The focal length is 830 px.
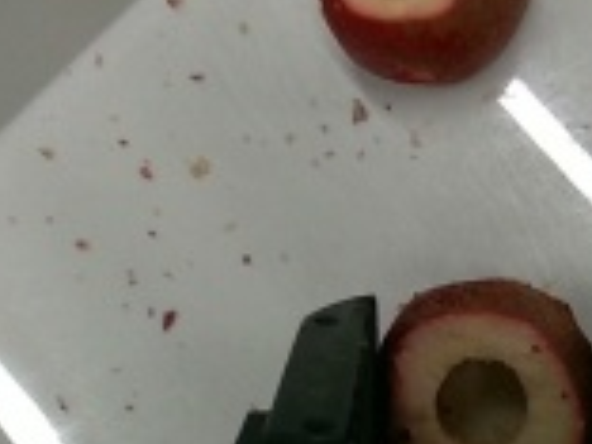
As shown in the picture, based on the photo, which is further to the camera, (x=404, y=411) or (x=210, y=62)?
(x=210, y=62)

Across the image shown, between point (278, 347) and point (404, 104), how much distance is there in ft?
0.134

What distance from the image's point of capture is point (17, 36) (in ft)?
0.455

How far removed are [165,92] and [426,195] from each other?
0.046 metres

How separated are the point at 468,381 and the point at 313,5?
0.072 metres

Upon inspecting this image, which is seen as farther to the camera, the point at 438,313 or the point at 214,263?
the point at 214,263

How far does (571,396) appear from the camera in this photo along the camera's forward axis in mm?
77

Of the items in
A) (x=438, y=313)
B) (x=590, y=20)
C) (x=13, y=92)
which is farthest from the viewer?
(x=13, y=92)

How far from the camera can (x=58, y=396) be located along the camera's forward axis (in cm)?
13.7

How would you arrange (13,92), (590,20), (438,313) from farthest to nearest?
(13,92) → (590,20) → (438,313)

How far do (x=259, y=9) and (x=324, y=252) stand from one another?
0.040 meters

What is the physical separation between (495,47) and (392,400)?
55mm

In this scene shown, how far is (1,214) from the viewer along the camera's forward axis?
14.5 cm

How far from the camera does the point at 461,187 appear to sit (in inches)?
4.71

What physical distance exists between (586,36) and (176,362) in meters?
0.079

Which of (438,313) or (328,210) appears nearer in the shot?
(438,313)

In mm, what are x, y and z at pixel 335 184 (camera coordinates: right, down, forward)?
(6, -6, 126)

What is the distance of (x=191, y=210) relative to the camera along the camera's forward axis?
0.133 meters

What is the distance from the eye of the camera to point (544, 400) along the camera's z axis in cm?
7.7

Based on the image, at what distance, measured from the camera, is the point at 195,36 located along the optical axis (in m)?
0.138

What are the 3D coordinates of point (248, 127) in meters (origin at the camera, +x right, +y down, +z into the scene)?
(-0.007, -0.014, 0.132)

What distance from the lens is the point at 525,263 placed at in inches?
4.52

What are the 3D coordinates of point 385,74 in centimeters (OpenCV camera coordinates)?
(1.3, -2.1, 11.8)
